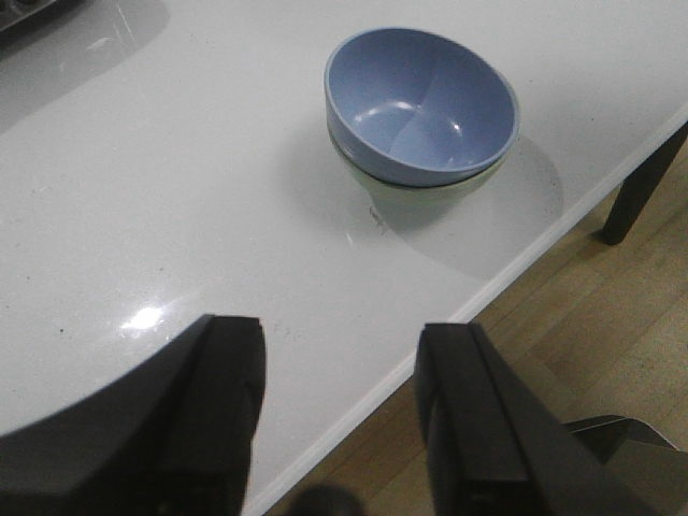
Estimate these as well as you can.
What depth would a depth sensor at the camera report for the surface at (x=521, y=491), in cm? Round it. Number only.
7
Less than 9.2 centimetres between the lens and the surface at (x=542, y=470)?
yes
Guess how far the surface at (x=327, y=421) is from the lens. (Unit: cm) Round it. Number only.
32
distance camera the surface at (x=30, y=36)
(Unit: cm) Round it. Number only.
53
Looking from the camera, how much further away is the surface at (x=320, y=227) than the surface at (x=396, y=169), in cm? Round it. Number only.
7
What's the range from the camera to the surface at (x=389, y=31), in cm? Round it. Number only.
39
